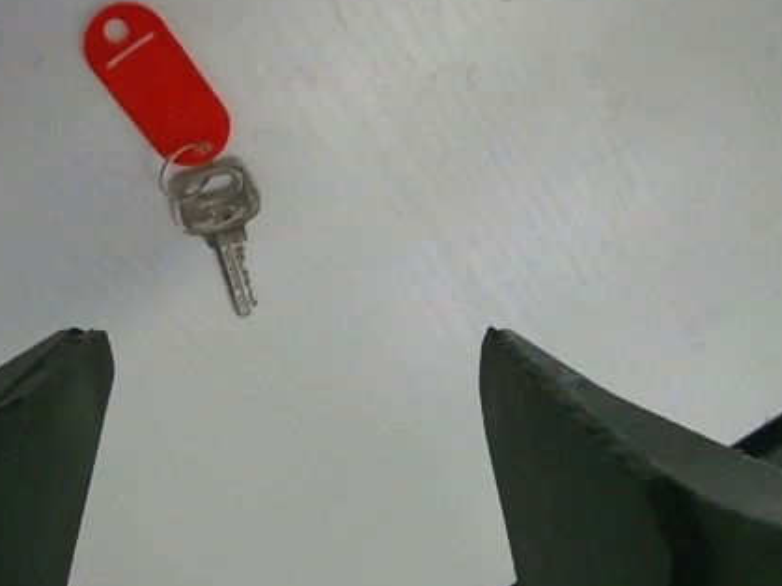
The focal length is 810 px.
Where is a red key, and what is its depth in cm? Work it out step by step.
Pixel: (140, 64)
Edge pixels: (101, 10), (214, 156)
Size in pixels = √((214 - 101)² + (156 - 10)²) = 185 px
Real size ≈ 4.9 cm
Depth = focal length × real size / size in pixels = 810 × 4.9 / 185 = 21.5 cm
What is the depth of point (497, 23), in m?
0.231
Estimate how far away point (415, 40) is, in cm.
22.7
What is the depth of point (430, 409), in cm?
29.8
